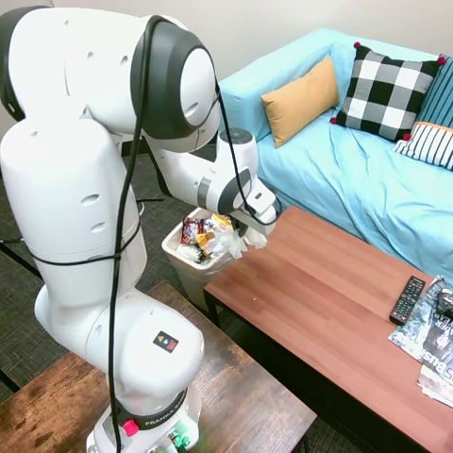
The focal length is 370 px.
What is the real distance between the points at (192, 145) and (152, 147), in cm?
12.8
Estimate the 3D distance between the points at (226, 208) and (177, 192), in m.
0.105
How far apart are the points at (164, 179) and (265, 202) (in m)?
0.233
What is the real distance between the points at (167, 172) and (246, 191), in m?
0.163
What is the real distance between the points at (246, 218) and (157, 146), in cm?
35.1
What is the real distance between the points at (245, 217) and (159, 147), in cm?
35.0
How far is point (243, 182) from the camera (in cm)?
73.3
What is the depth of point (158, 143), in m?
0.595
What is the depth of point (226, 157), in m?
0.729
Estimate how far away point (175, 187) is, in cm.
74.1
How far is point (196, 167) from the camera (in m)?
0.733
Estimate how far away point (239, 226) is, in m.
0.985
